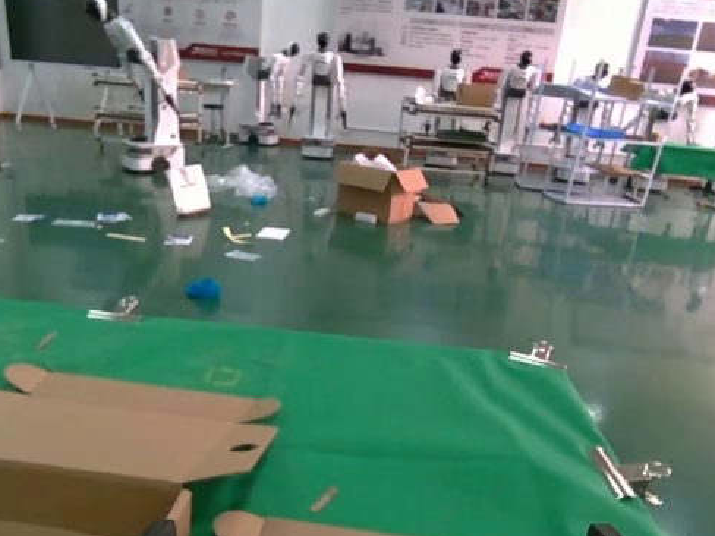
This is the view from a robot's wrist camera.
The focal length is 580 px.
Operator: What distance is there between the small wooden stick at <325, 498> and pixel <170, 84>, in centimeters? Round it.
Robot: 517 centimeters
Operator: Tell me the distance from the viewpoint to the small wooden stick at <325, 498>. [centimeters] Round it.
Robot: 48 centimeters
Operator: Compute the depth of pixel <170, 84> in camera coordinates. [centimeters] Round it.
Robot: 505 centimeters
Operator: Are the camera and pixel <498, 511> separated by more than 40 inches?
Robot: no
